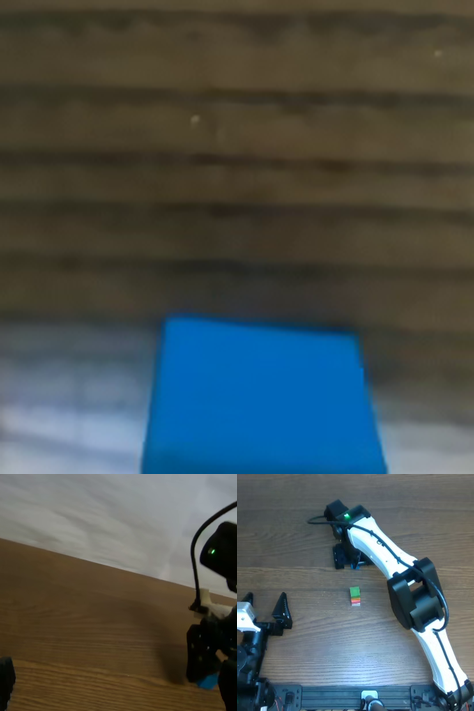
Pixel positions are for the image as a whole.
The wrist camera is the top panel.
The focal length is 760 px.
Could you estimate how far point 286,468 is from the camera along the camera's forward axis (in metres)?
0.08

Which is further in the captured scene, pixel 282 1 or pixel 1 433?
pixel 1 433

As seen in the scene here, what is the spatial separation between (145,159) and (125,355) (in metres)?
0.03

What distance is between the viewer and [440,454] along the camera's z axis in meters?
0.11

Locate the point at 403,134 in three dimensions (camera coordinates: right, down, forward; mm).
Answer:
(20, -12, 90)

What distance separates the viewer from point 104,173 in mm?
92

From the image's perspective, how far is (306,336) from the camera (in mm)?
98

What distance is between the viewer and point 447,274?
9.9 cm

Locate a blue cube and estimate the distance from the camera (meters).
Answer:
(258, 472), 0.079 meters

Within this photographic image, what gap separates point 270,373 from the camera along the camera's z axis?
0.299ft

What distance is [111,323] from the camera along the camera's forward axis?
0.10 metres

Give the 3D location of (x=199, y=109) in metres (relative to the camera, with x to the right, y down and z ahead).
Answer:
(-0.004, -0.015, 0.089)

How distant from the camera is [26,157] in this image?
0.297 ft

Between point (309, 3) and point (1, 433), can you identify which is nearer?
point (309, 3)

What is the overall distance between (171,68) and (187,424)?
40mm

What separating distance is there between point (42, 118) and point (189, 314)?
0.101ft

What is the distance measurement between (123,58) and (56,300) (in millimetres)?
33
